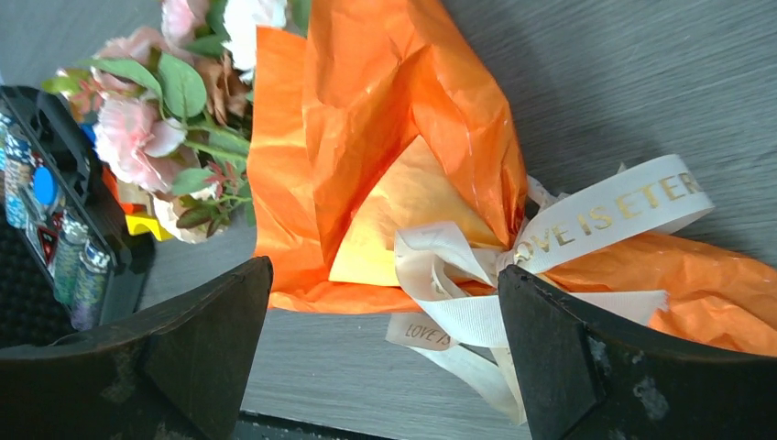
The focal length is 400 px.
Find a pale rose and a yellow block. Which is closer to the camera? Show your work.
Pale rose: pixel (136, 142), depth ≈ 25.7 cm
Yellow block: pixel (141, 224), depth ≈ 46.7 cm
Compare the depths: 25.7 < 46.7
Closer to the camera: pale rose
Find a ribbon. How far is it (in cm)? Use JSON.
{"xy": [651, 197], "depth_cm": 15.4}
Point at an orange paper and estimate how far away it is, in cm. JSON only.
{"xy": [384, 155], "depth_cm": 20.5}
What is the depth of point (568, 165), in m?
0.221
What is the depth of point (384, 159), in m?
0.208
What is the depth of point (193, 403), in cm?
9.0
